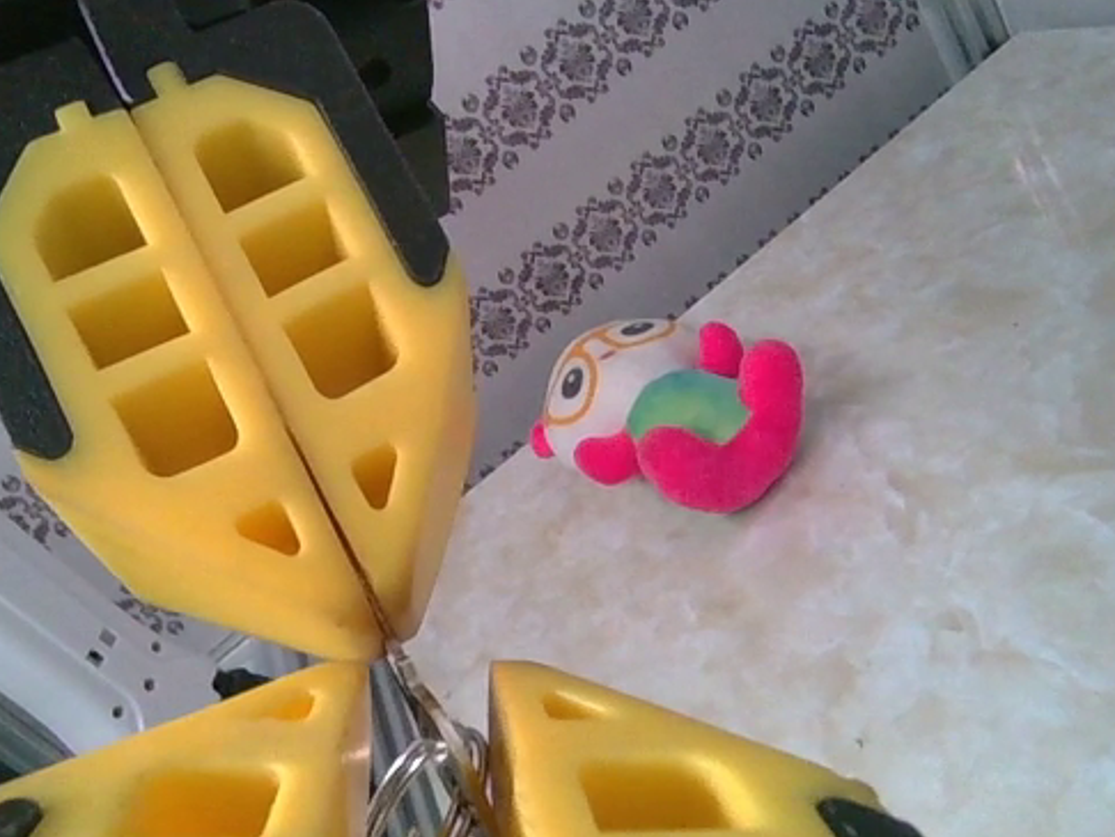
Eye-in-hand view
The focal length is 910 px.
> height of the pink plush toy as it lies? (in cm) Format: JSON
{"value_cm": 8.3}
